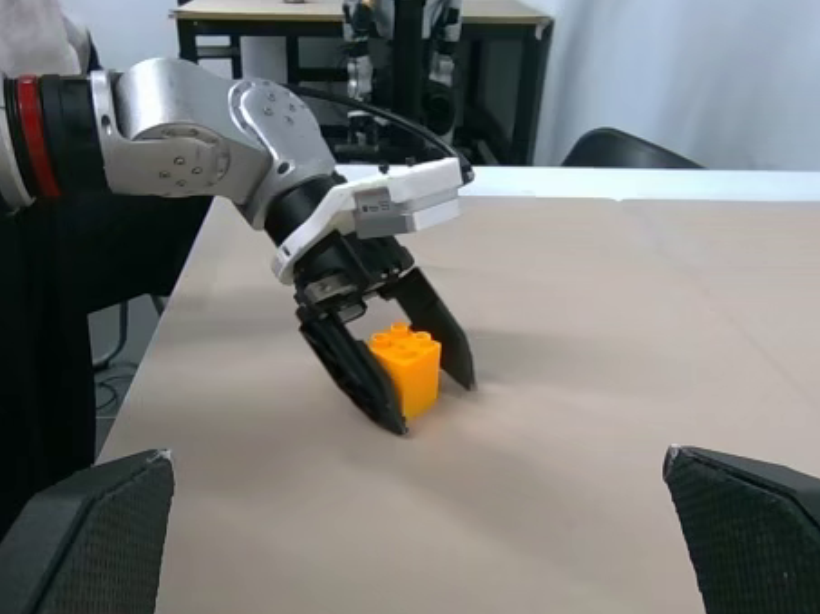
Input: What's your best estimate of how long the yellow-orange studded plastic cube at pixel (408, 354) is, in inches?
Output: 1.8 in.
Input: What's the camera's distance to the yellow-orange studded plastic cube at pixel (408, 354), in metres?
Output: 0.353 m.
